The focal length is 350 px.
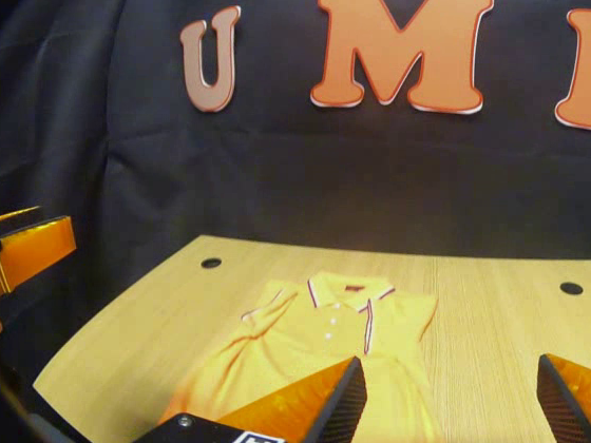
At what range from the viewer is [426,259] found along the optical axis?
739 millimetres

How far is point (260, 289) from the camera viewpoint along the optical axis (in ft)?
2.271

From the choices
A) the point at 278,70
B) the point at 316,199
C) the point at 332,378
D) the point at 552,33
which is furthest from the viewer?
the point at 316,199

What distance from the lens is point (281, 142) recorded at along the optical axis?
75.7cm

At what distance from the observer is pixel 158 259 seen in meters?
0.981

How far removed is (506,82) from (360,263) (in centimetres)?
53.8

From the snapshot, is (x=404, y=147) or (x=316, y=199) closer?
(x=404, y=147)

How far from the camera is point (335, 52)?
0.607 meters

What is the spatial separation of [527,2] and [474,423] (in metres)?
0.797

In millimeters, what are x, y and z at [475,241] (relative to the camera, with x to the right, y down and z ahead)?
(400, 52, 683)

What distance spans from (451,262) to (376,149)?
1.108 ft

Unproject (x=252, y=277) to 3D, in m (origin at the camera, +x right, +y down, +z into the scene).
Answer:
(-0.100, 0.136, 0.743)

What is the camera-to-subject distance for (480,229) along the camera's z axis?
0.665 meters

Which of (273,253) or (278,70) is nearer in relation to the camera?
(278,70)

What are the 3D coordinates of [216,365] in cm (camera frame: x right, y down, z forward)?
(-13.9, 23.1, 45.9)

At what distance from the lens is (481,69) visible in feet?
1.656

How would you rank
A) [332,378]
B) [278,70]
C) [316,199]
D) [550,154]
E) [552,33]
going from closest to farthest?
[332,378] → [552,33] → [550,154] → [278,70] → [316,199]

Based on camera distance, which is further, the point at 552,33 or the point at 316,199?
the point at 316,199

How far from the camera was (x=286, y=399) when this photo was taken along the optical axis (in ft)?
0.376

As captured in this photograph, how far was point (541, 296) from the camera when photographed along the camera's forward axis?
50.3cm

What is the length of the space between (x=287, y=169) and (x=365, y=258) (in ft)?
0.975

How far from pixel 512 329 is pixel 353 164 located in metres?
0.488

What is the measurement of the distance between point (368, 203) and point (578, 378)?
2.215 ft
